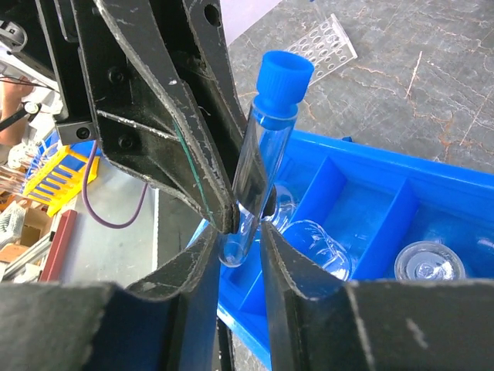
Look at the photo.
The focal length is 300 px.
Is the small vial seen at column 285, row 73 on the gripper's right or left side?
Right
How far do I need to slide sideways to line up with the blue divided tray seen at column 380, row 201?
143 mm to the right
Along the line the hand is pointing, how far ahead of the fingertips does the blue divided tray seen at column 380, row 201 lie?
109 mm
